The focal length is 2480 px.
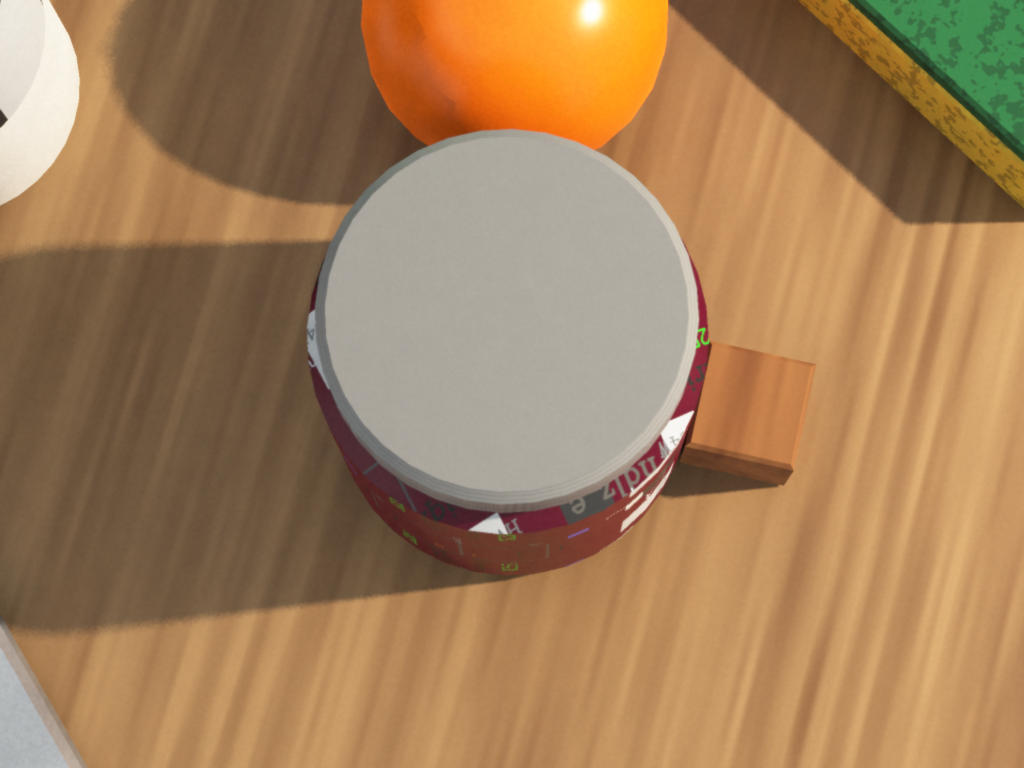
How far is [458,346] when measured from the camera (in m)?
0.449

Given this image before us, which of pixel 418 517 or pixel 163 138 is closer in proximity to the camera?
pixel 418 517

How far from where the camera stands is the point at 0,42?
1.599 feet

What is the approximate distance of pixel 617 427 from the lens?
44.6 cm

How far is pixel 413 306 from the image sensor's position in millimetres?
451

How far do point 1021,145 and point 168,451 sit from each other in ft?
0.640

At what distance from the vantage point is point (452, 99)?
19.92 inches

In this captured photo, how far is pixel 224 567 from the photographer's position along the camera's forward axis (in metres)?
0.538

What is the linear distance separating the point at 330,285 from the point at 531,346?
3.8cm

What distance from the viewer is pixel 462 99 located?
0.505m

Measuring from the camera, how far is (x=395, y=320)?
450 mm

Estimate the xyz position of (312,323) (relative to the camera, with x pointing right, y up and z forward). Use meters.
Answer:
(-0.038, 0.011, 0.470)

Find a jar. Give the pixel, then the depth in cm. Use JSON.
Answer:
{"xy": [508, 349], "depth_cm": 44.9}

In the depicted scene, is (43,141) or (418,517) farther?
(43,141)

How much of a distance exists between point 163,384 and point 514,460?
0.417ft

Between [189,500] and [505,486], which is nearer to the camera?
[505,486]

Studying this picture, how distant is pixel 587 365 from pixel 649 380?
0.038 ft

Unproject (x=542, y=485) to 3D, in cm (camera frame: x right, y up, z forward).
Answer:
(0.5, -1.8, 44.4)
